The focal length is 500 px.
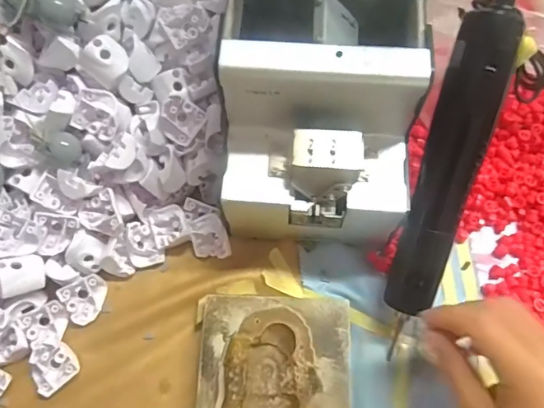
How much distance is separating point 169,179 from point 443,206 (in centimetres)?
19.7

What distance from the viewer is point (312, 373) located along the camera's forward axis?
1.111 ft

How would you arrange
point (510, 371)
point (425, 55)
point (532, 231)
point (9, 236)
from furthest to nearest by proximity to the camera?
point (532, 231), point (9, 236), point (425, 55), point (510, 371)

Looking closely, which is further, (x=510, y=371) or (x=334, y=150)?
(x=334, y=150)

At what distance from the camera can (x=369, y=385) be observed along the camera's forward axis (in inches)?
14.19

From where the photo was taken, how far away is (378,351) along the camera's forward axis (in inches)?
14.47

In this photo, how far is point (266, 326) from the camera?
0.35 m

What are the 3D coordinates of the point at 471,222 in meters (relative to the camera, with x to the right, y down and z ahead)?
(0.157, 0.015, 0.396)

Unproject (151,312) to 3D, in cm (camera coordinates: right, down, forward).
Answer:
(-9.1, 8.1, 37.8)

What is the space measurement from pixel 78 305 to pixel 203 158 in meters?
0.14

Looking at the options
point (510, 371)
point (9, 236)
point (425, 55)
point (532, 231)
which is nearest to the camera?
point (510, 371)

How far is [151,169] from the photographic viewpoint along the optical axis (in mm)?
380

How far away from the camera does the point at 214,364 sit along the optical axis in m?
0.34

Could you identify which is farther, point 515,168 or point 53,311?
point 515,168

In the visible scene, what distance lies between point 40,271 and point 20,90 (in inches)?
5.43

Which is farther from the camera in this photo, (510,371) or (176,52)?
(176,52)

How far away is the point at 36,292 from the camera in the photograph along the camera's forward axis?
0.37m

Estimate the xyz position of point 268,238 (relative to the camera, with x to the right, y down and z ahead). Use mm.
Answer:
(-3, 27, 394)

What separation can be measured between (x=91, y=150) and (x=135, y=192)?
1.85 inches

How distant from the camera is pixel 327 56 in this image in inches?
11.50

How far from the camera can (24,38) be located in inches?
14.97

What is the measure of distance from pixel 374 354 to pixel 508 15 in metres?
0.24

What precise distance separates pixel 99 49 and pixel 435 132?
0.24 metres
